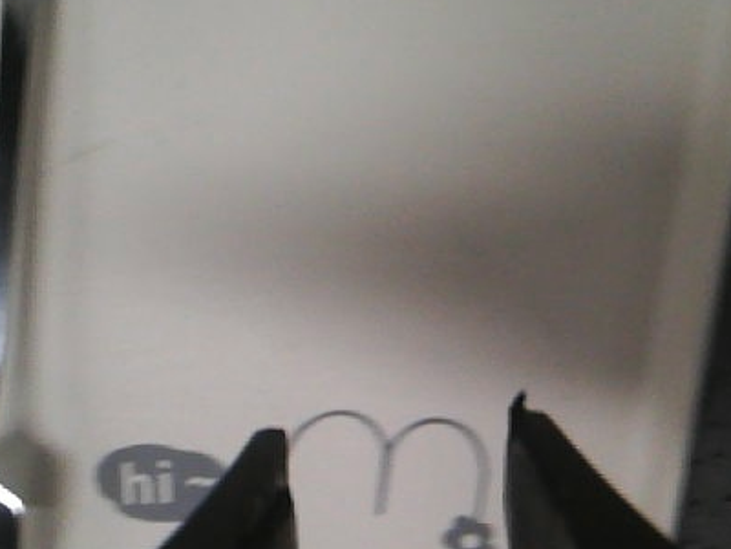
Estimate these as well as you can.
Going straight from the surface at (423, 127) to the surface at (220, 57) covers 46 millimeters.
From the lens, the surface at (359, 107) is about 193 millimeters away.
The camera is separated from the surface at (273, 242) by 199 millimeters.
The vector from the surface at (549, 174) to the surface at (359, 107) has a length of 43 millimeters.
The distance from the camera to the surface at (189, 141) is 197 millimeters.
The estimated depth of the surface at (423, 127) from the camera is 192 millimeters.
